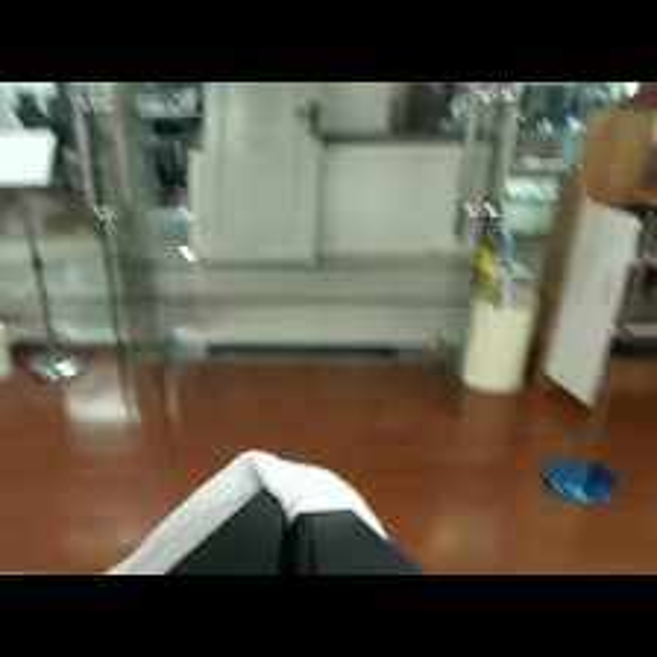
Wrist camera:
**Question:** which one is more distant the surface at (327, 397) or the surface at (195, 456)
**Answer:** That's the surface at (327, 397).

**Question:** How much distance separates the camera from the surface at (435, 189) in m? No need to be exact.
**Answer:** It's about 2.7 meters away.

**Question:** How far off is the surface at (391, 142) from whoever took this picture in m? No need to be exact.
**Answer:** Estimated at 2.6 meters.

